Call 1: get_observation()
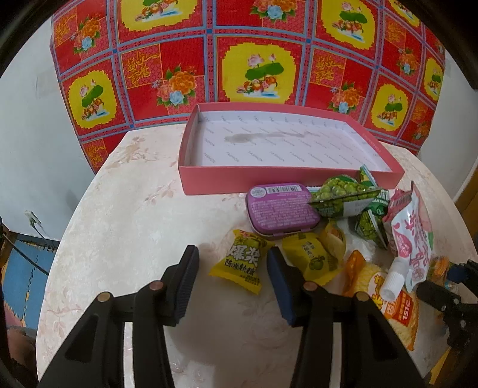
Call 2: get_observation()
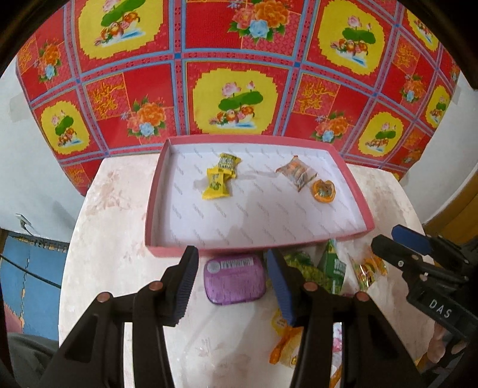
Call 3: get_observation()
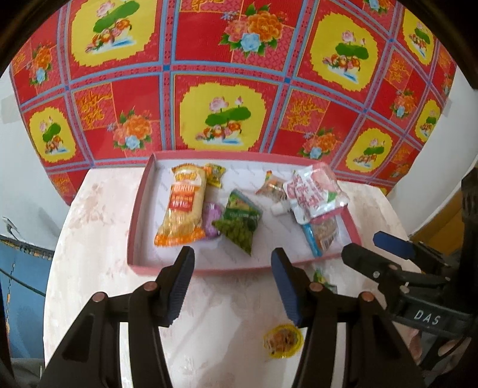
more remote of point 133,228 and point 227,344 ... Point 133,228.
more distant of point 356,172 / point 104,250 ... Point 356,172.
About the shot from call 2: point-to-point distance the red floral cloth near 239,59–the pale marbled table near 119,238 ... 0.26 metres.
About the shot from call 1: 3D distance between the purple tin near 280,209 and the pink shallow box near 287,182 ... 0.04 metres.
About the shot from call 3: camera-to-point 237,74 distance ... 0.18 metres.
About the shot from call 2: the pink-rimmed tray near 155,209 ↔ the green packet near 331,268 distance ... 0.20 metres.
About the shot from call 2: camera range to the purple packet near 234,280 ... 0.16 metres.
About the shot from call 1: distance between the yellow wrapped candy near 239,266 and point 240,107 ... 0.25 metres.
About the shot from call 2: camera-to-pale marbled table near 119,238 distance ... 0.19 metres.
